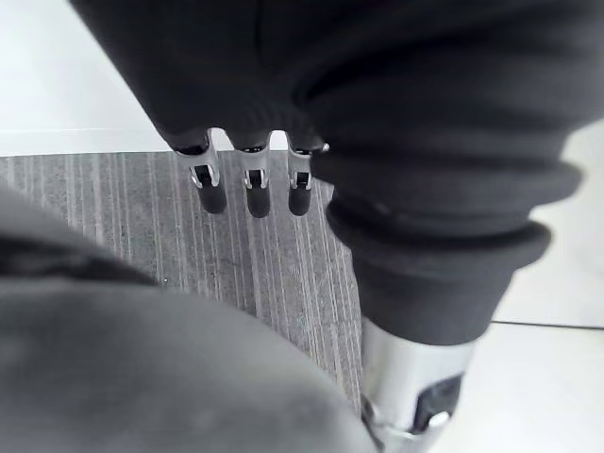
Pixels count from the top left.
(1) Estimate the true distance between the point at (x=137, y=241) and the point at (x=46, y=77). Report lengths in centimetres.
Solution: 29.4cm
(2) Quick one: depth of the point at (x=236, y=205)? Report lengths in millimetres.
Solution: 607mm
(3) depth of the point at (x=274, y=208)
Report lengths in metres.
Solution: 0.623m
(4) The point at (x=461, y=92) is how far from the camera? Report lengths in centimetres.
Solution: 4.6cm
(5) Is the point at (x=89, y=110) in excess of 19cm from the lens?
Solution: yes
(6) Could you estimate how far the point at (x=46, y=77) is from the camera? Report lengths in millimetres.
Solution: 358mm
